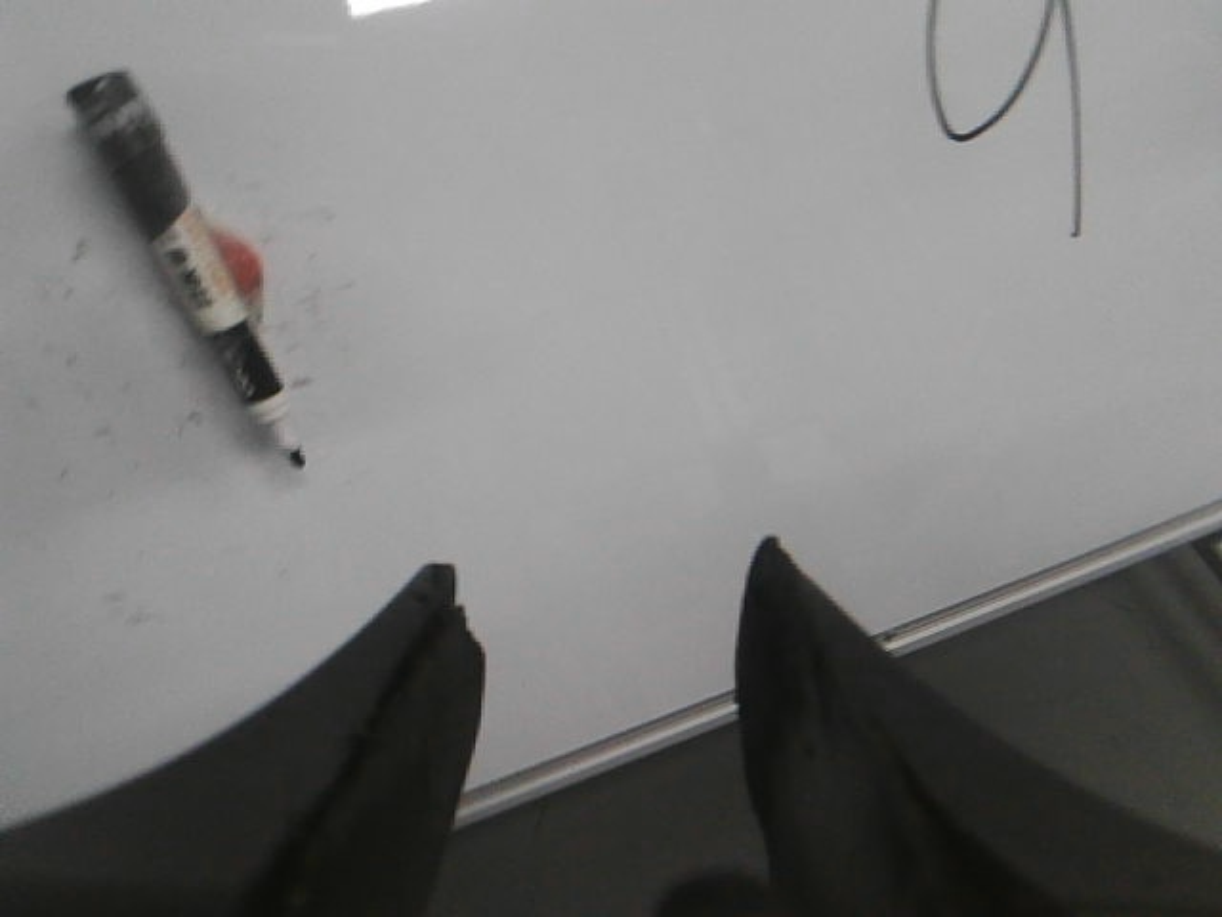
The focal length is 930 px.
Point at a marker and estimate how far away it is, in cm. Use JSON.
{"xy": [117, 119], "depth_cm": 26.9}
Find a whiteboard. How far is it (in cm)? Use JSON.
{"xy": [646, 285], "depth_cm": 36.9}
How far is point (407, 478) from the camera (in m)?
0.366
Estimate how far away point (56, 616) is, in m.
0.345
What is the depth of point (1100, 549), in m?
0.490
